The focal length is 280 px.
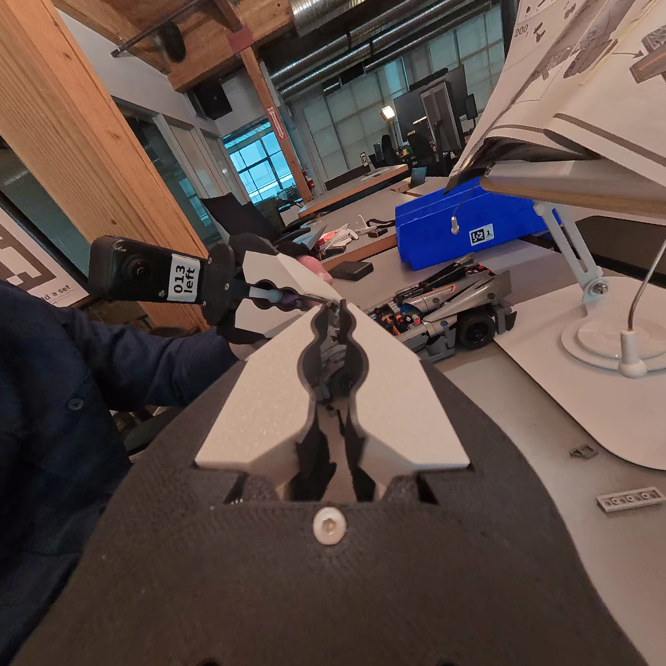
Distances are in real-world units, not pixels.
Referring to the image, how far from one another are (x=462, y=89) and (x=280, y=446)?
6716mm

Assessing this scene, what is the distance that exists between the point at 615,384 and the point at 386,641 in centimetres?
29.9

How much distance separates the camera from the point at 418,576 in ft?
0.14

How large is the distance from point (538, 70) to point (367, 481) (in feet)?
1.13

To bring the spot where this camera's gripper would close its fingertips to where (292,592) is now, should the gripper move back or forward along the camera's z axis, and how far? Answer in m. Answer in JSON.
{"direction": "back", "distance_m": 0.111}

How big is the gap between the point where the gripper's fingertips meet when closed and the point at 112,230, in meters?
0.76

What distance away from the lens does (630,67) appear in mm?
124

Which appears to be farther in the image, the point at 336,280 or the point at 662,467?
the point at 336,280

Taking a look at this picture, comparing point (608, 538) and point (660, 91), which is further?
point (608, 538)

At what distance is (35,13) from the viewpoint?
21.10 inches

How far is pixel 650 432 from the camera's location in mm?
196

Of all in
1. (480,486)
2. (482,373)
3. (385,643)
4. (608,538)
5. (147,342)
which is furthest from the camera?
(147,342)

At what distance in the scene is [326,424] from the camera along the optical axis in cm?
32.7

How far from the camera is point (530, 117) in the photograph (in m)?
0.19

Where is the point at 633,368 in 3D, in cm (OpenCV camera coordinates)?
(14.9, 1.8, 13.9)

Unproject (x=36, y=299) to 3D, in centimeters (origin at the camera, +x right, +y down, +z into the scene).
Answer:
(-37.8, -4.3, 35.7)

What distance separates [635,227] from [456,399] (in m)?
0.55

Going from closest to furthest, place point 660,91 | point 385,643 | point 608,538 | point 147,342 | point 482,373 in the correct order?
1. point 385,643
2. point 660,91
3. point 608,538
4. point 482,373
5. point 147,342

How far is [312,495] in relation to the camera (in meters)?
0.26

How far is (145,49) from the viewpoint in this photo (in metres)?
3.58

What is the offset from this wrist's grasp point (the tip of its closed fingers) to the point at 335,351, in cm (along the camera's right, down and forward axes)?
(0.3, 3.8, 19.6)

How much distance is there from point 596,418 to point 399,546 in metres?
0.26

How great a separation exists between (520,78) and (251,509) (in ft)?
1.41

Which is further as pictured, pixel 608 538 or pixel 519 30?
pixel 519 30

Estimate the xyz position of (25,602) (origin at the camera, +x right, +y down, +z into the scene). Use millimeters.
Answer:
(-268, 235, 243)

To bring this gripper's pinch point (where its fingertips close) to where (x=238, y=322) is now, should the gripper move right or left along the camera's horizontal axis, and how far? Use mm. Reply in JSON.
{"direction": "left", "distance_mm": 77}

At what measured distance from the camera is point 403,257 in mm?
568
